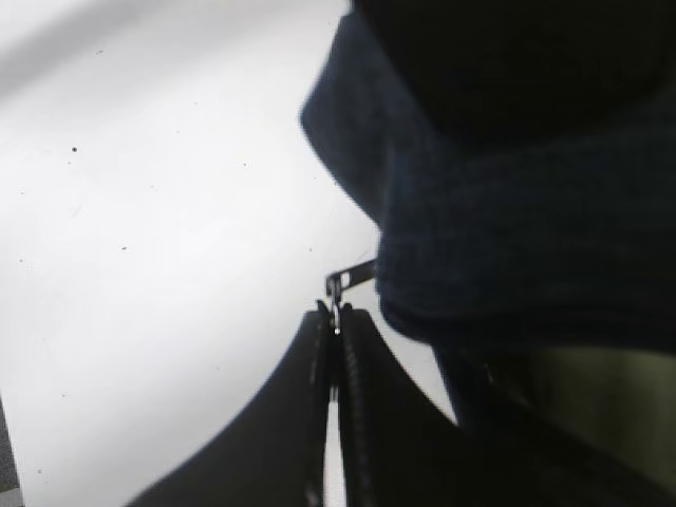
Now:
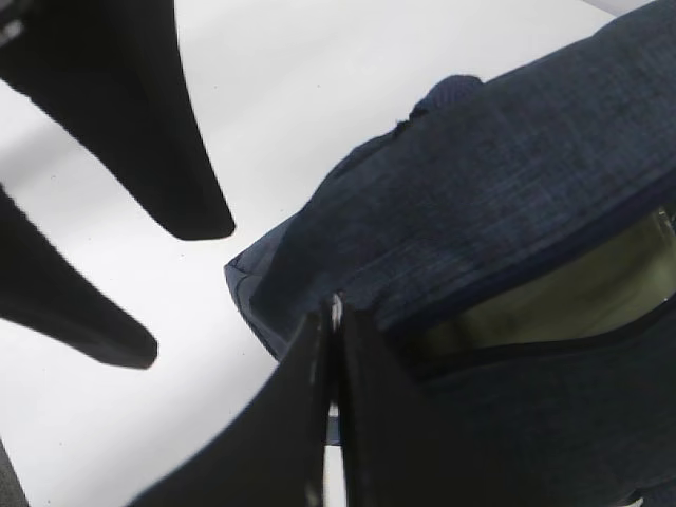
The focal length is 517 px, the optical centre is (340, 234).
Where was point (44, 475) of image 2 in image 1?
[45, 433]
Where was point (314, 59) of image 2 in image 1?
out of view
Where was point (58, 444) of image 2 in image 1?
[67, 393]
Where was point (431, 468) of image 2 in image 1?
on the gripper
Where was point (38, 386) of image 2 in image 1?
[54, 312]
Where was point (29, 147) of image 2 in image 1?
[85, 17]
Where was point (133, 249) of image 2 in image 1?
[190, 150]
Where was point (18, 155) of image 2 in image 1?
[72, 27]
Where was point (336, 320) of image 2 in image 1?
on the gripper
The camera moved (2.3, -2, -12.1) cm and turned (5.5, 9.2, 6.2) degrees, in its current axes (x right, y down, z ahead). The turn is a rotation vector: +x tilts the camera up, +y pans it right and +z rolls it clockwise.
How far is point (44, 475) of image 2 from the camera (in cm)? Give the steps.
Same point in image 1: (45, 433)
Lens distortion: small
Without the rotation = (45, 433) rotated by (-5.5, -9.2, -6.2) degrees = (-65, 561)
Shift in x = -65 - 44 = -109 px
Pixels from centre = -65 - 340 = -405 px
Depth = (focal length * move right - pixels from centre * move ahead) / shift = (517 * 2.3 - (-405) * (-12.1)) / (-109) = (1189.1 - 4900.5) / (-109) = -3711.4 / (-109) = 34.0 cm
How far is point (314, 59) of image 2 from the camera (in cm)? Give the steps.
Same point in image 1: out of view, so can't triangulate
Estimated depth: about 49.8 cm
